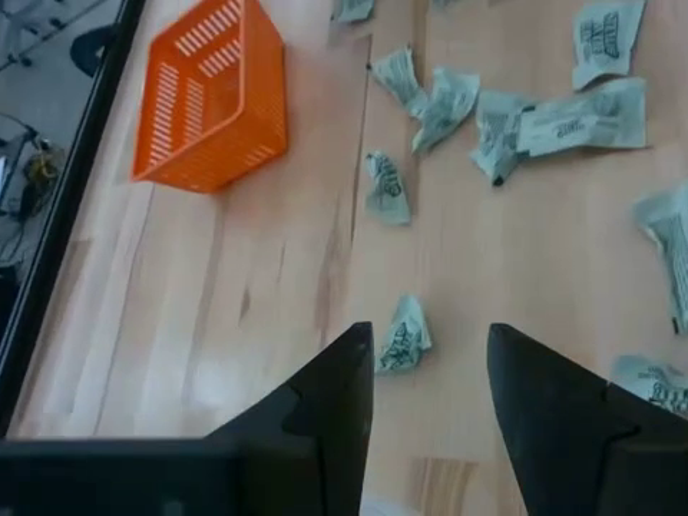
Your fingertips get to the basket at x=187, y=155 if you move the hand 5.9 inches to the left, 0.6 inches up and 8.9 inches forward.
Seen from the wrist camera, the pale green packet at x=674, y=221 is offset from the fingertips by 4.2 inches to the right.
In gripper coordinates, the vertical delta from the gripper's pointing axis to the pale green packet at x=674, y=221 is 0.2 inches up.
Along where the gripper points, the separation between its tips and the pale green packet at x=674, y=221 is 3.5 inches.
